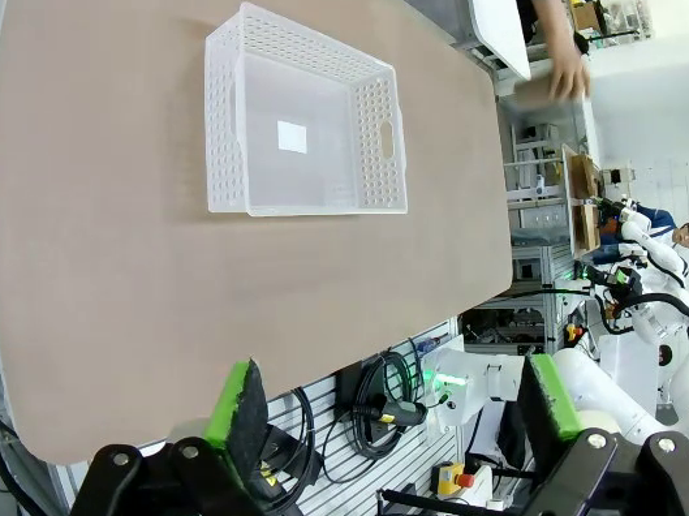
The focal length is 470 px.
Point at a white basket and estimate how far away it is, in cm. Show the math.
Location: (302, 114)
Edges: (302, 25), (307, 215)
Span in the image = √((307 − 302)² + (215 − 25)²) = 190 px
True span ≈ 21.5 cm
Depth = focal length × true span / span in the image = 470 × 21.5 / 190 = 53.2 cm
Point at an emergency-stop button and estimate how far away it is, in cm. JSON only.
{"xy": [455, 473], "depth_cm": 108.9}
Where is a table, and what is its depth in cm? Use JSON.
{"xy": [108, 245], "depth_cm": 36.4}
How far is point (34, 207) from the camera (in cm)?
30.7
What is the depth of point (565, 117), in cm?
414.2
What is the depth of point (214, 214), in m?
0.465
